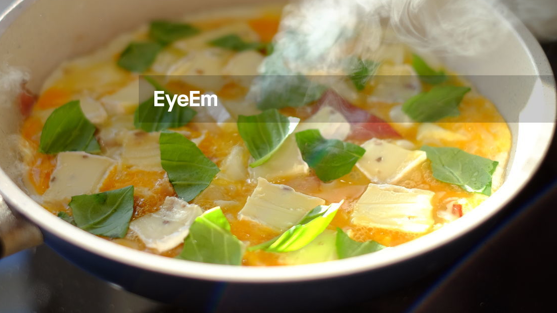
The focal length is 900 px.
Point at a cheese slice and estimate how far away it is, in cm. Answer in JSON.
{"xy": [394, 209], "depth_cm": 41.8}
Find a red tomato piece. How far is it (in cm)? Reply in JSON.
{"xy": [358, 118], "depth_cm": 47.6}
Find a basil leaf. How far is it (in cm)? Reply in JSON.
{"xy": [301, 230], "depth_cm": 39.4}
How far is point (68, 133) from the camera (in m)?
0.461
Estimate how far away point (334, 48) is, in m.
0.513
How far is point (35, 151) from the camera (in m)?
0.459
